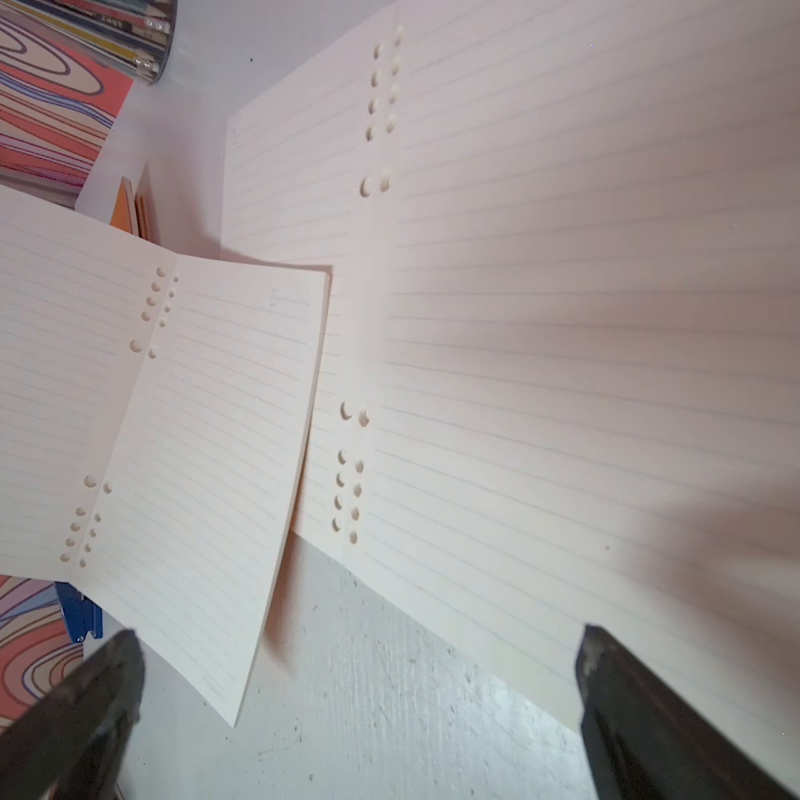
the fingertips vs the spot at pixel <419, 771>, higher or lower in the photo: higher
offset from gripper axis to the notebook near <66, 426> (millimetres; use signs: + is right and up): -199, -58
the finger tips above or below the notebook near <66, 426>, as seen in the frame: below
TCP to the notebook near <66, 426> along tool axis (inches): 7.5
